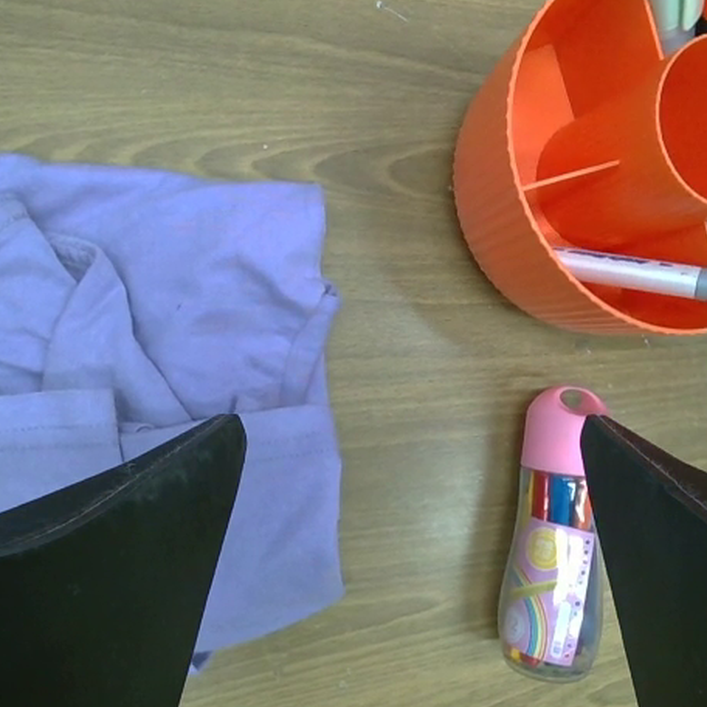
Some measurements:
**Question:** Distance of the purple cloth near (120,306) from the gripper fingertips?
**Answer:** It's 14.7 centimetres.

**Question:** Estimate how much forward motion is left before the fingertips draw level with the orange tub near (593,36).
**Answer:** 19.8 centimetres more.

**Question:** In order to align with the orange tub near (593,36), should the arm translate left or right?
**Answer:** Right, I think.

